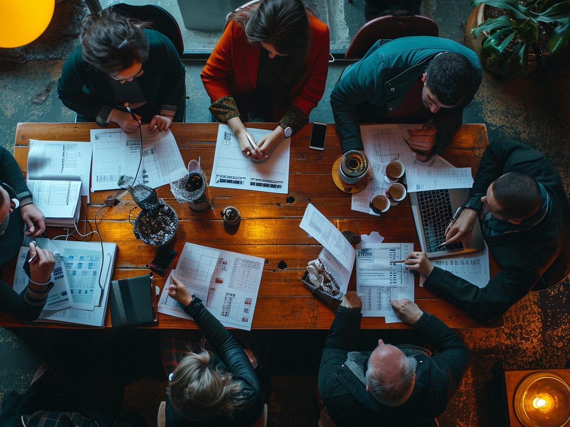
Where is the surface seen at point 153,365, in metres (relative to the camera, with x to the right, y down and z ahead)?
(-0.85, 0.98, 2.35)

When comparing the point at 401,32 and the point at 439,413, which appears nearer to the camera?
the point at 439,413

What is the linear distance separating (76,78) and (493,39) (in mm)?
2569

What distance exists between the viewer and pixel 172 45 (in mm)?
1921

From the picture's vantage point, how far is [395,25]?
1.97 m

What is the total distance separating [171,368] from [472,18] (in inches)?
125

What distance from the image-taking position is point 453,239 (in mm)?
1825

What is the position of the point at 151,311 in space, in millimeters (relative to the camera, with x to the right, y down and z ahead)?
(-602, 441, 1642)

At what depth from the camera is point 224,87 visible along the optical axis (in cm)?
206

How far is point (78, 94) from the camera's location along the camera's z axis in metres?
1.91

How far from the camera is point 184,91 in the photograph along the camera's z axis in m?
2.17

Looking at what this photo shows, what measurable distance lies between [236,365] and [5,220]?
120 cm

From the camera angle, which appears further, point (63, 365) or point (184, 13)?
point (184, 13)

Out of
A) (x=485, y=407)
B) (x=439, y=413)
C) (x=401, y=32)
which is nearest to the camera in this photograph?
(x=439, y=413)

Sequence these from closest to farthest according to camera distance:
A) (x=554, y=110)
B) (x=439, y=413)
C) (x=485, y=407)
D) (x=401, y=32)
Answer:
1. (x=439, y=413)
2. (x=401, y=32)
3. (x=485, y=407)
4. (x=554, y=110)

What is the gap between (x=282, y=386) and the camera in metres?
2.42

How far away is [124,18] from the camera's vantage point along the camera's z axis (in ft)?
5.16

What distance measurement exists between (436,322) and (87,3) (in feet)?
9.11

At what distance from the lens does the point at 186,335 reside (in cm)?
192

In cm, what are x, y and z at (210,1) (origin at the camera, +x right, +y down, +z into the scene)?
(-59, -168, 292)

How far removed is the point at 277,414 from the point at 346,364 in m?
0.94

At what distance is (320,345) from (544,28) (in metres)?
2.58

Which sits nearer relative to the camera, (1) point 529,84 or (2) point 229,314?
(2) point 229,314
